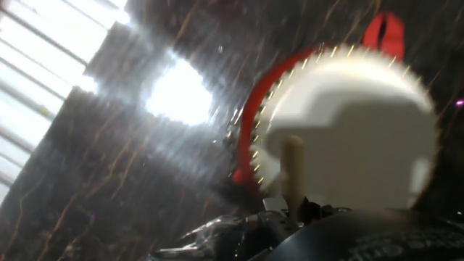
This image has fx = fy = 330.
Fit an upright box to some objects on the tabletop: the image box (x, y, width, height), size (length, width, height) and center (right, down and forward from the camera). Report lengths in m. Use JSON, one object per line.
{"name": "red ribbon", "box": [233, 49, 82, 142], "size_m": [0.145, 0.038, 0.092], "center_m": [0.026, -0.012, 0.337]}

